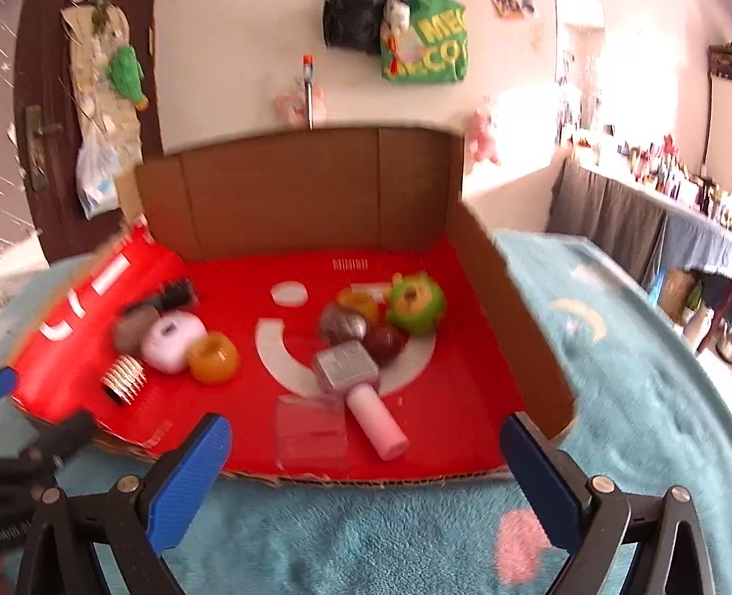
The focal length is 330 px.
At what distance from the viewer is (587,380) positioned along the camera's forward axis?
0.656ft

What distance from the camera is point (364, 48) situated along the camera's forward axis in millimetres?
941

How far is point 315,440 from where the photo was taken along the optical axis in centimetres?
16.8

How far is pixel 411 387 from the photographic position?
7.91 inches

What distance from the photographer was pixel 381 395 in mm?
196

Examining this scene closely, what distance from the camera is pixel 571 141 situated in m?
1.190

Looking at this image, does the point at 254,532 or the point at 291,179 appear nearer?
the point at 254,532

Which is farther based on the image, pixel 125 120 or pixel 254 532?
pixel 125 120

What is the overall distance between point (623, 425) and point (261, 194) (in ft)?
1.247

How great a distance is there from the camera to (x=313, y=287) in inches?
11.82

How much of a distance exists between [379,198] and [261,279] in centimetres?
14.3

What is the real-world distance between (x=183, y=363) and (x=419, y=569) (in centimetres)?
19.6

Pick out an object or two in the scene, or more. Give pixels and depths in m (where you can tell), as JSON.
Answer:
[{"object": "green toy", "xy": [415, 302], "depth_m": 0.228}, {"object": "clear plastic box", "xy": [311, 434]}]

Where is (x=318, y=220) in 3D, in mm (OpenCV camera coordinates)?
(-49, -81, 333)

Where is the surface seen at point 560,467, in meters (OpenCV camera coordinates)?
(0.053, 0.045, 0.067)

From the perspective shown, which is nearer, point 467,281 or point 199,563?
point 199,563

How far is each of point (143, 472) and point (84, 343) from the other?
145 millimetres

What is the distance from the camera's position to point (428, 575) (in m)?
0.106
